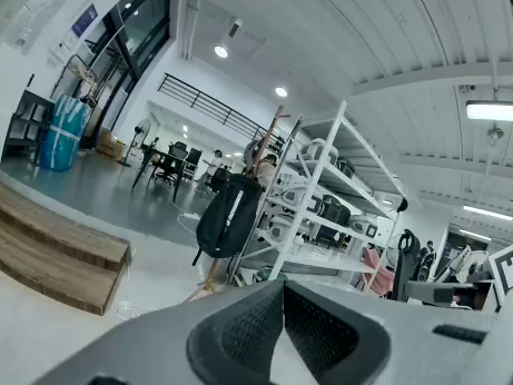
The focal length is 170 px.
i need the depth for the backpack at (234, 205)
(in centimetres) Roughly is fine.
113 centimetres.
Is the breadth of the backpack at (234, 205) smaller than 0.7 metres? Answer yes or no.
Yes.
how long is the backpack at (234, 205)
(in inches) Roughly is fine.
23 inches.
